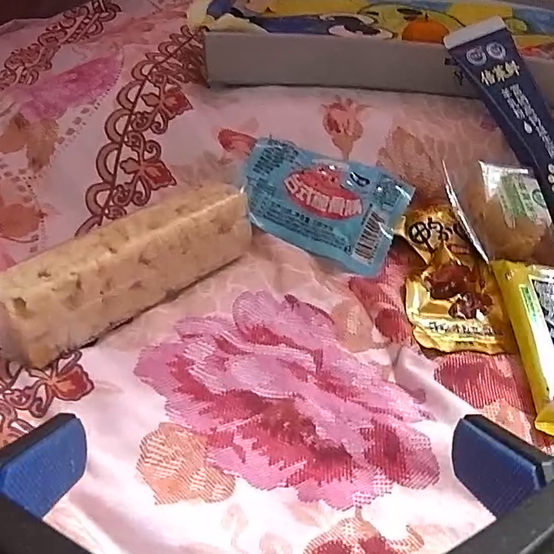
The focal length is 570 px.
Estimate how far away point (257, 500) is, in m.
0.184
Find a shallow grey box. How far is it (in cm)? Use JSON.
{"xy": [343, 65], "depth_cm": 34.1}
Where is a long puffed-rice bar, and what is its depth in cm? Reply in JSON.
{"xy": [119, 266], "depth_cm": 23.8}
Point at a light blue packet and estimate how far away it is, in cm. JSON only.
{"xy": [328, 206], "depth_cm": 29.7}
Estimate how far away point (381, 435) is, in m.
0.205
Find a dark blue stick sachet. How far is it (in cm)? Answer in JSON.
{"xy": [537, 146], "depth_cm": 30.1}
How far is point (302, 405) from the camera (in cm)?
22.2
